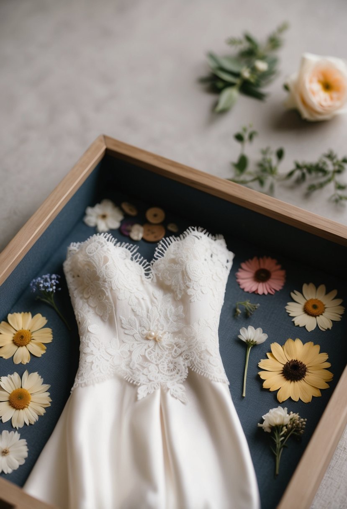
Using depth, how far is the small white pressed flower @ (250, 342) from the lace bodice @ (149, 310)? Answer: 0.075 metres or so.
i need the depth for the lace bodice Answer: 0.496 metres.
Tell me whether the yellow pressed daisy @ (295, 370) is closer to the camera than the eucalyptus sprig @ (244, 68). (yes/no) Answer: Yes.
how far away is the yellow pressed daisy @ (295, 370) from the spot at pixel (57, 308) Answer: About 0.175 metres.
I'd like to know the distance between the eucalyptus sprig @ (244, 68) and the white pressed daisy @ (315, 307). Answer: I get 0.272 metres.
